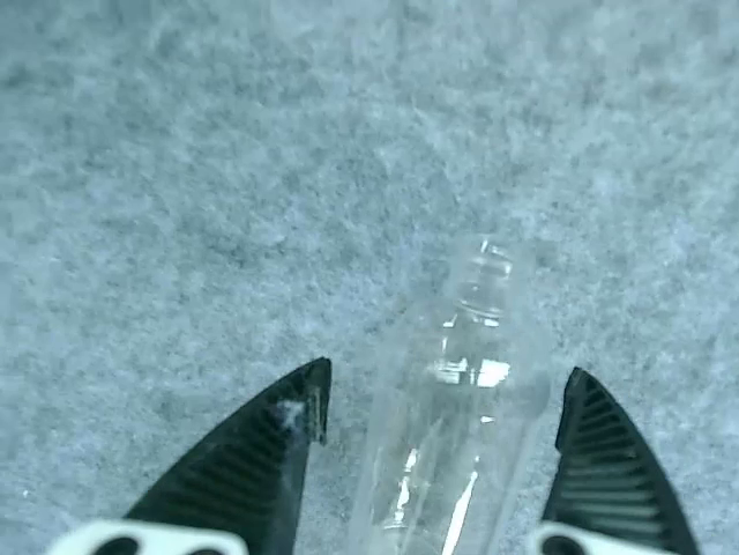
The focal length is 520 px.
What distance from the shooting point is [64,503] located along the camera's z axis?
0.572ft

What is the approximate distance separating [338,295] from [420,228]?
1.15 inches

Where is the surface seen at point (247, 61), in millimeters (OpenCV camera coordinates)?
(-31, -50, 121)

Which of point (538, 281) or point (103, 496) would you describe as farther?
point (103, 496)

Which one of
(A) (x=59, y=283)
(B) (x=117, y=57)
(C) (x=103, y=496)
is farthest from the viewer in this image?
(C) (x=103, y=496)

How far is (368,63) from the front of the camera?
121 millimetres

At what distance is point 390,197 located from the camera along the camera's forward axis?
13.2cm

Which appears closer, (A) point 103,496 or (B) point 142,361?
(B) point 142,361

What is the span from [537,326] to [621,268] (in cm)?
2.7

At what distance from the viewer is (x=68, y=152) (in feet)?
0.424

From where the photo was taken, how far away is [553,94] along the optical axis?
4.84 inches

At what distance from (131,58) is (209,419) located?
0.102m

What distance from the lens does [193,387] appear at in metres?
0.155

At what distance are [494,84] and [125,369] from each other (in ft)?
0.421

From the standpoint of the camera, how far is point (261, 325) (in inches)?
5.77

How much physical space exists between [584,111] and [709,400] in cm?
9.4

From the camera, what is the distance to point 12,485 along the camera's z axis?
17.2 centimetres

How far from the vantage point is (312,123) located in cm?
12.6

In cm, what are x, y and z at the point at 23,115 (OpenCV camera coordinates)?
(-8.7, -4.0, 12.6)

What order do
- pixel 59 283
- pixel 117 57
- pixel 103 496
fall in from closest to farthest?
pixel 117 57 → pixel 59 283 → pixel 103 496

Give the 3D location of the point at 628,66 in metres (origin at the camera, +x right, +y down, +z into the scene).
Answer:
(0.057, -0.049, 0.121)

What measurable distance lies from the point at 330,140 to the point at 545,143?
0.172 ft

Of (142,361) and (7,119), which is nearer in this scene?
(7,119)
